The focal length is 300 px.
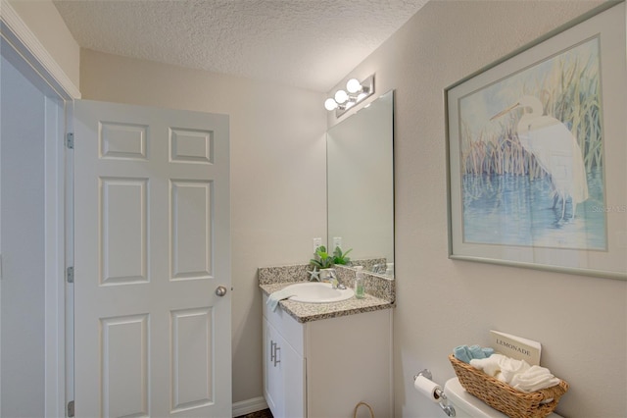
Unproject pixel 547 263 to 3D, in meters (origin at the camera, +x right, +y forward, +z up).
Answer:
(0.77, 0.98, -0.18)

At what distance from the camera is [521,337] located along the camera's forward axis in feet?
3.47

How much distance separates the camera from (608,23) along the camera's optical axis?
834mm

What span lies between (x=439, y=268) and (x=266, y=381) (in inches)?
57.2

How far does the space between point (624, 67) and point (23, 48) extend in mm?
1942

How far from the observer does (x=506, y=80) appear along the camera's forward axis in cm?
111

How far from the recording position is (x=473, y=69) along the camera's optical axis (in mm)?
1249

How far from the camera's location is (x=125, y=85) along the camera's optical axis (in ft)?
6.31

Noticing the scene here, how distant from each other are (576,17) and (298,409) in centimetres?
193

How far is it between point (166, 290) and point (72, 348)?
1.67 feet

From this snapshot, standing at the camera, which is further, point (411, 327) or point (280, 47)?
point (280, 47)

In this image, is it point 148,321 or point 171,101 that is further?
point 171,101

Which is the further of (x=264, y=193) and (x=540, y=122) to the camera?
(x=264, y=193)

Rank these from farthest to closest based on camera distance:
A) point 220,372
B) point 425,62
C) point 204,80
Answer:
point 204,80 > point 220,372 > point 425,62

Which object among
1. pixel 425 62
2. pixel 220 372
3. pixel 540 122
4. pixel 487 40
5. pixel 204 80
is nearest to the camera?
pixel 540 122

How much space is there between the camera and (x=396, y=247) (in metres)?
1.68

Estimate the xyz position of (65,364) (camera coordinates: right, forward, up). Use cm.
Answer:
(-127, 152, -79)

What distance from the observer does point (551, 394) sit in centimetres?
89

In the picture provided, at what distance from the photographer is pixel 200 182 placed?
1763 millimetres

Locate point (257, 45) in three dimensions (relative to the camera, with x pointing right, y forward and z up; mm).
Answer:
(-343, 1814, 993)

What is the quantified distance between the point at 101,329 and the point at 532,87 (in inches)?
87.2

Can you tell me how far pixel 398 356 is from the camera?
1.65 m

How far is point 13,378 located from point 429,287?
2.26 metres
